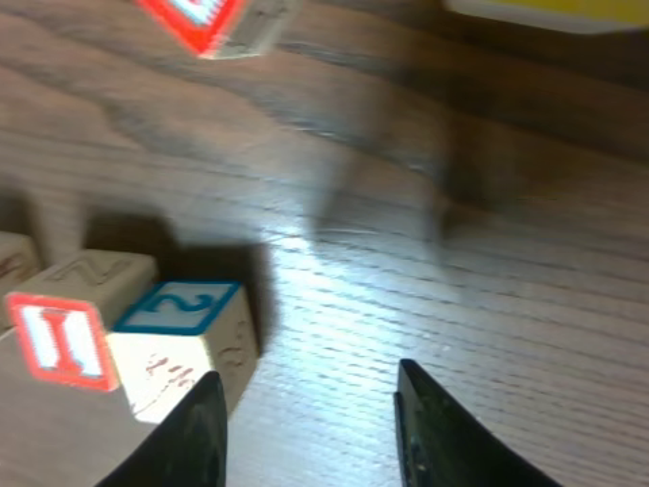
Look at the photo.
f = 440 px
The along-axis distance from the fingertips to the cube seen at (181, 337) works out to 1.8 centimeters.
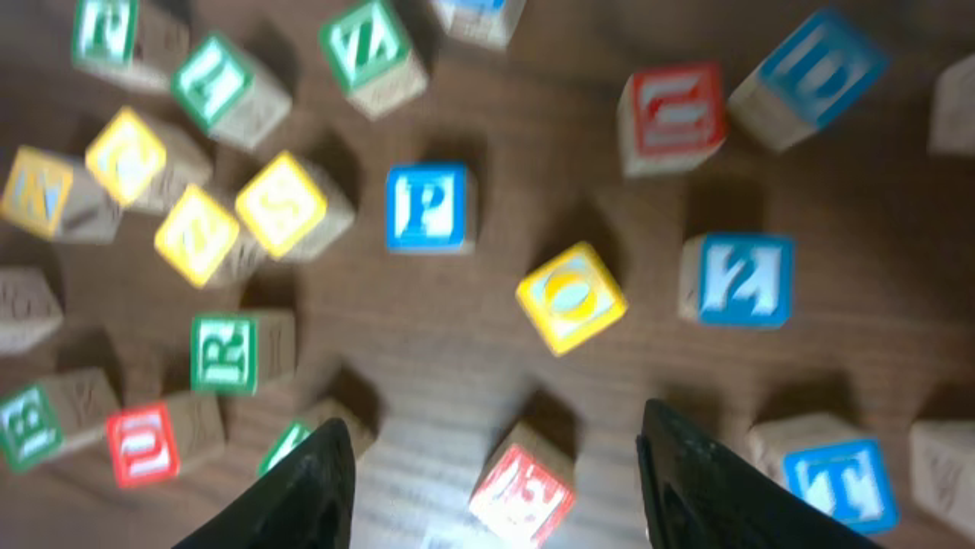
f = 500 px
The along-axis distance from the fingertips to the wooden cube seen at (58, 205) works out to 13.1 centimeters.
